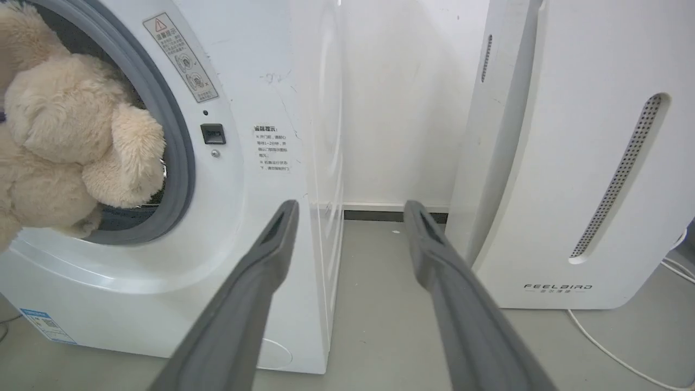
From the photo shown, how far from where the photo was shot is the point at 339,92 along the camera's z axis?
0.63m

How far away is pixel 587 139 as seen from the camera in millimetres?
384

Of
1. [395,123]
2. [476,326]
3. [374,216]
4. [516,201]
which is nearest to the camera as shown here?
[476,326]

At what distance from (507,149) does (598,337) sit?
490 millimetres

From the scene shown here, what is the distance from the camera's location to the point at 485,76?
49.3 cm

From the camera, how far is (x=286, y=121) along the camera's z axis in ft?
0.82

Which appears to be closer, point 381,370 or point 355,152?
point 381,370

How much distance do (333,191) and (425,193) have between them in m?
0.43

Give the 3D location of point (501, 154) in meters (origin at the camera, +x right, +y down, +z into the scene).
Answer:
(0.266, -0.065, 0.457)

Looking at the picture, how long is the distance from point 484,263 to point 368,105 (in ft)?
1.62

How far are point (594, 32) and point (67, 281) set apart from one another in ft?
2.75

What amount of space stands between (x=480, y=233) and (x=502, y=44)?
0.35 metres

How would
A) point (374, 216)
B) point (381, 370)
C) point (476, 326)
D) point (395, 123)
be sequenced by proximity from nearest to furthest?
point (476, 326) → point (381, 370) → point (395, 123) → point (374, 216)

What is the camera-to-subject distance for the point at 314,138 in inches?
12.46

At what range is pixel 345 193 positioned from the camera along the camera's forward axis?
0.92m

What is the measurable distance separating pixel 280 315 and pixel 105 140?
314 millimetres

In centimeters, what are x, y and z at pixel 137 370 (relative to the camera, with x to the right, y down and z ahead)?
(-42.3, 36.0, 51.7)

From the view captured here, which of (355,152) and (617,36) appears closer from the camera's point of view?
(617,36)

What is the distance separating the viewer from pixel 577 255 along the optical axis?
515 mm

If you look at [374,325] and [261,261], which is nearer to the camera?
[261,261]

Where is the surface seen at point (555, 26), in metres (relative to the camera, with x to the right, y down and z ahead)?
(0.261, -0.207, 0.323)

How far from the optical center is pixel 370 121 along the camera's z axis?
77.7 centimetres

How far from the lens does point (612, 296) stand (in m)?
0.57
